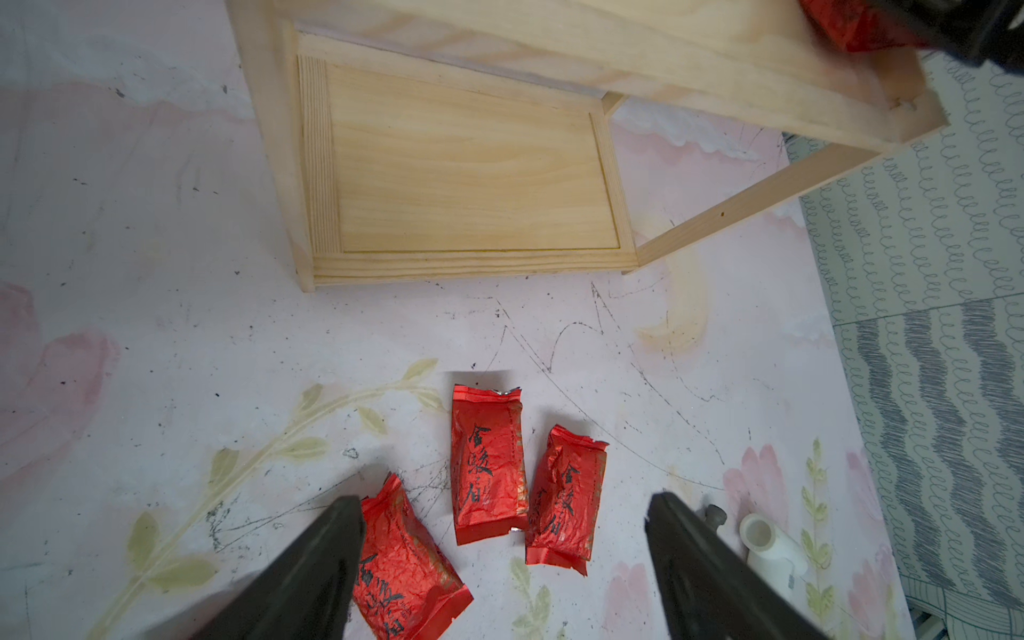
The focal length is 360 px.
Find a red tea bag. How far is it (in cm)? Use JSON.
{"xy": [570, 468], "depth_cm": 28.1}
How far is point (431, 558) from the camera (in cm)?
22.5
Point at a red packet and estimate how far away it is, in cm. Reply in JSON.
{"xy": [488, 470], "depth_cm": 25.4}
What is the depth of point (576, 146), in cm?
36.4
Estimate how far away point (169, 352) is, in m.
0.215
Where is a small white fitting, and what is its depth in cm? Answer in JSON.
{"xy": [776, 558], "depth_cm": 34.5}
